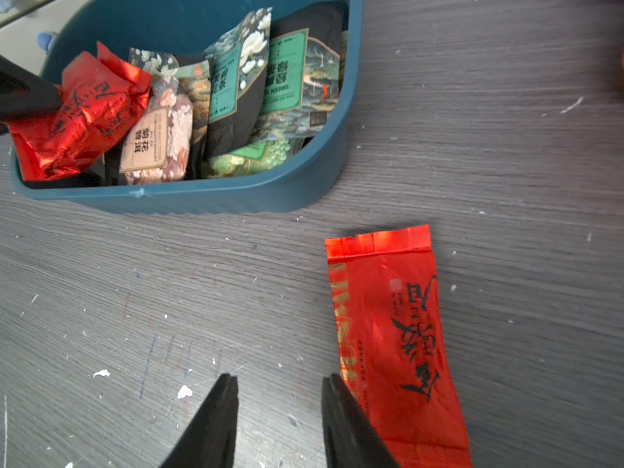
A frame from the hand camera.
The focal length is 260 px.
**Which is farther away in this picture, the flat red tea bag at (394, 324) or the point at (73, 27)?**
The point at (73, 27)

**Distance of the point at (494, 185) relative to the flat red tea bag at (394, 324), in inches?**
~3.5 in

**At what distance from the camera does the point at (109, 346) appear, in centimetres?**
~18.4 cm

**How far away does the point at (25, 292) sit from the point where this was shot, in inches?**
~8.7 in

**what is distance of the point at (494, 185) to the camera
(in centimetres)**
~15.4 cm

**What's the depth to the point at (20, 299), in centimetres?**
~22.0 cm

